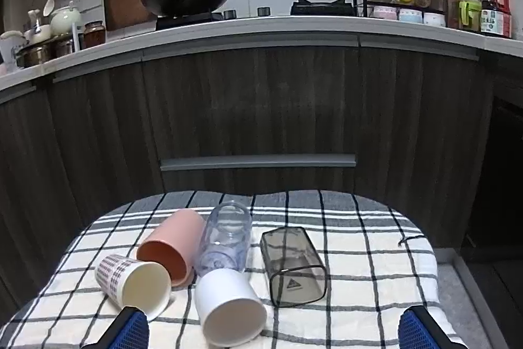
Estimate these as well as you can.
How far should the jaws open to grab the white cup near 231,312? About 6.2 centimeters
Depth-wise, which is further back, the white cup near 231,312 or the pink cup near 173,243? The pink cup
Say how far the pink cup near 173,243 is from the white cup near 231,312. About 12.7 centimeters
